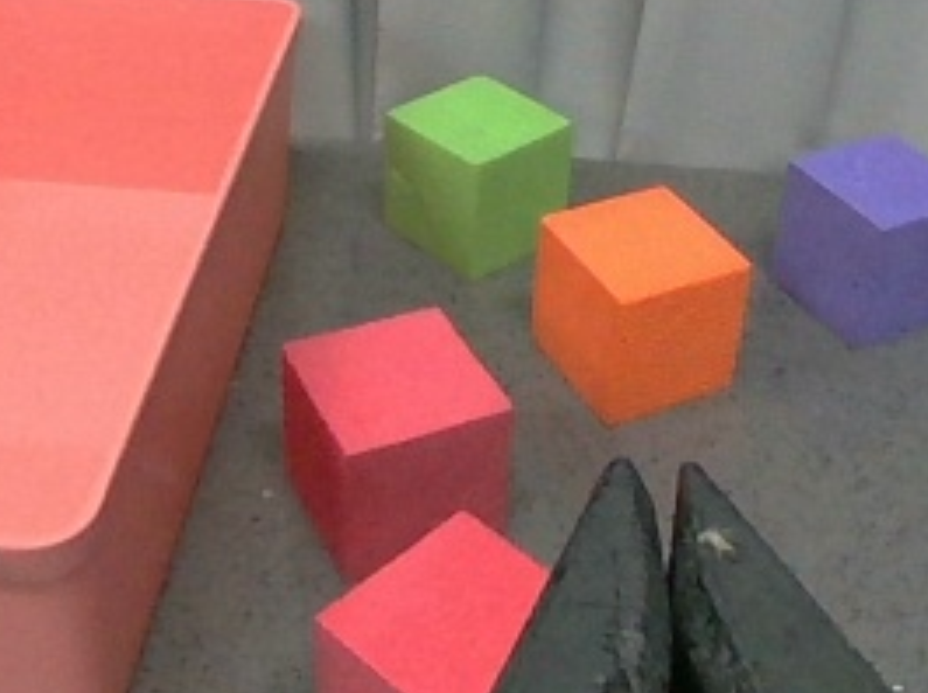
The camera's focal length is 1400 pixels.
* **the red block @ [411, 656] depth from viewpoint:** 36.9cm
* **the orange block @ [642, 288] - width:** 9.2cm
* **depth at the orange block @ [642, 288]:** 51.5cm
